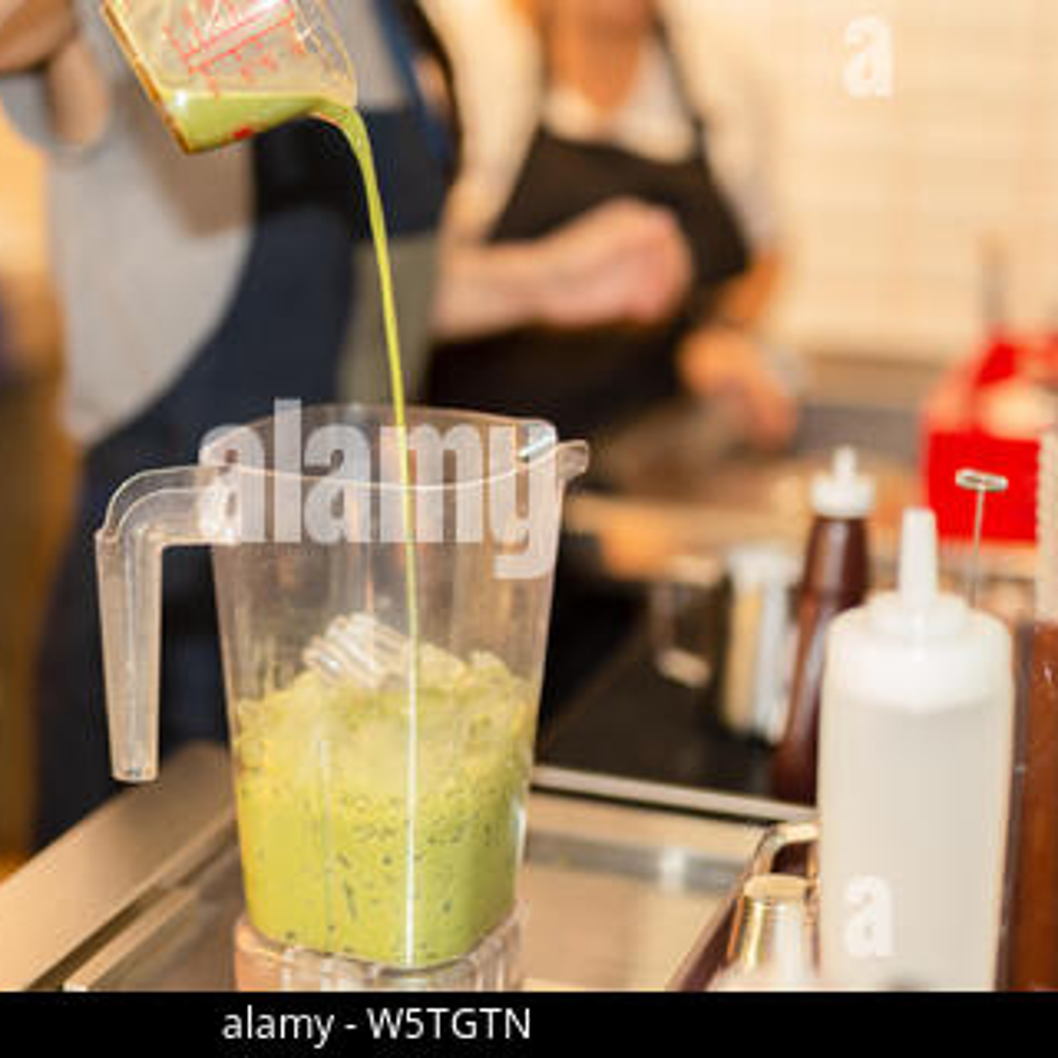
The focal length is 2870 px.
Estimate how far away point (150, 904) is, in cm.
129.4
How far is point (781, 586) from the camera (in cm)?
153.0
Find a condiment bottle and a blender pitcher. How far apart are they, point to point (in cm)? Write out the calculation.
Condiment bottle: at (914, 785), depth ≈ 100.5 cm
Blender pitcher: at (348, 672), depth ≈ 116.4 cm
Gap across the image ≈ 20.2 cm
Depth gap = 116.4 − 100.5 = 15.9 cm
Total distance = √(gap across the image² + depth gap²) = √(20.2² + 15.9²) = 25.7 cm
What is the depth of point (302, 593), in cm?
117.4
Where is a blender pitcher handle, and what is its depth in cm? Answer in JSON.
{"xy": [140, 596], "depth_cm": 115.3}
